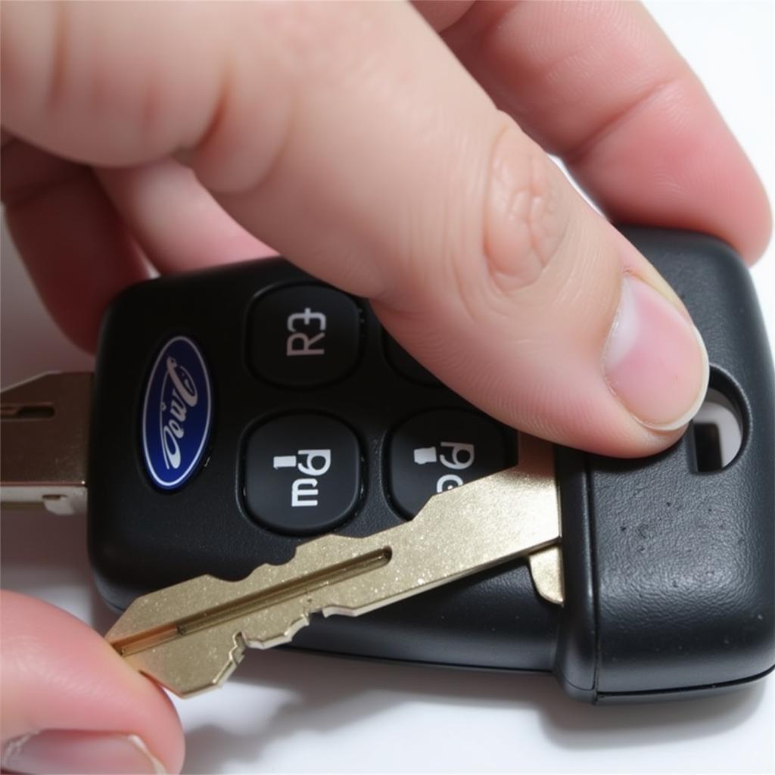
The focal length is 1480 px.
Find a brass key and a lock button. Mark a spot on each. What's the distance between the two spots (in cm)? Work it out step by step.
Brass key: pixel (347, 575), depth: about 12.8 cm
Lock button: pixel (442, 455), depth: about 13.5 cm
Gap across the image: about 1.3 cm
Depth gap = 13.5 - 12.8 = 0.7 cm
Total distance = sqrt(gap across the image^2 + depth gap^2) = sqrt(1.3^2 + 0.7^2) = 1.5 cm
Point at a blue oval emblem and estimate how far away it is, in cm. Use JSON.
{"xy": [175, 414], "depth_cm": 14.0}
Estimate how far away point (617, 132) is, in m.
0.151
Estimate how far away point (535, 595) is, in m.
0.129
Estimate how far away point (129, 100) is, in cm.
10.8
